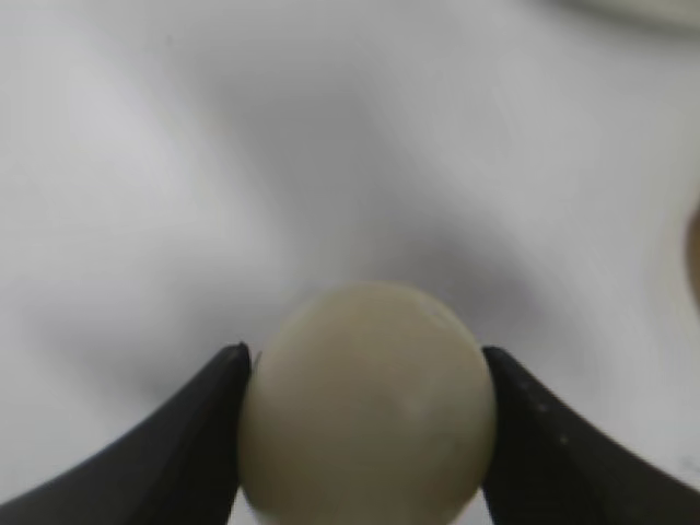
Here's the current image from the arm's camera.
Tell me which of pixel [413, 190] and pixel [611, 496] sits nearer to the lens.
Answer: Pixel [611, 496].
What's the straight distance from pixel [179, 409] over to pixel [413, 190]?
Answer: 89 millimetres.
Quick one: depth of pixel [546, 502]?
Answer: 81 millimetres.
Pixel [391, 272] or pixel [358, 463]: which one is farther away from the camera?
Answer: Pixel [391, 272].
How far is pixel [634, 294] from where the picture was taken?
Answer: 178 millimetres.
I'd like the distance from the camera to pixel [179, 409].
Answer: 89 millimetres.
